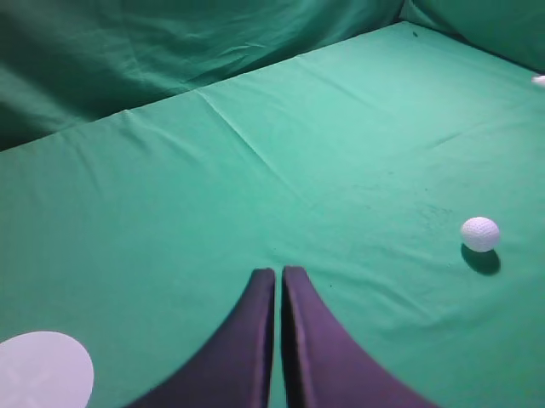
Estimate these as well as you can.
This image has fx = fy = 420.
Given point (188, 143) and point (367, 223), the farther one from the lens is point (188, 143).
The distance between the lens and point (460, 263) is 48.0 centimeters.
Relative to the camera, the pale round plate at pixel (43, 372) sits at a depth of 39.4 centimeters.
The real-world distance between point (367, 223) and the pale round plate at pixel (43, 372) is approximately 38.0 centimeters.
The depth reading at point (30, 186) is 58.6 centimeters.
